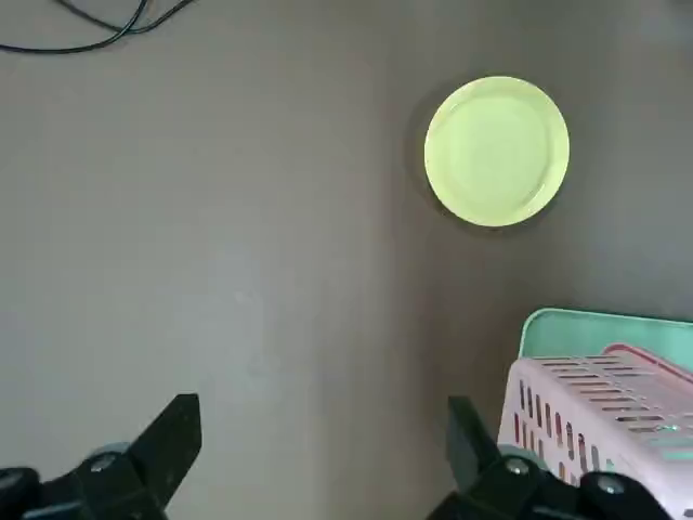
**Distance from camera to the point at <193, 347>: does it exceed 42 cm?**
yep

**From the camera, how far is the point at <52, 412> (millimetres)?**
The depth is 581 mm.

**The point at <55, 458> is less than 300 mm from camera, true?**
nope

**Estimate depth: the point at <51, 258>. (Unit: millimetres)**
That's 554 mm.

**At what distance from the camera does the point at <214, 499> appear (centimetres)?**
Somewhere near 60.1 cm.

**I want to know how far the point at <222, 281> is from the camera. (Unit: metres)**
About 0.562 m from the camera.

